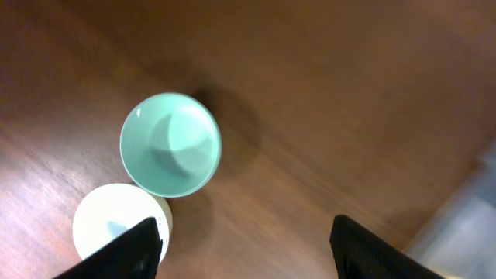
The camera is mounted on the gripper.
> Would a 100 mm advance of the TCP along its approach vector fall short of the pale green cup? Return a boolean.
True
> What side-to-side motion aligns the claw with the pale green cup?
105 mm left.
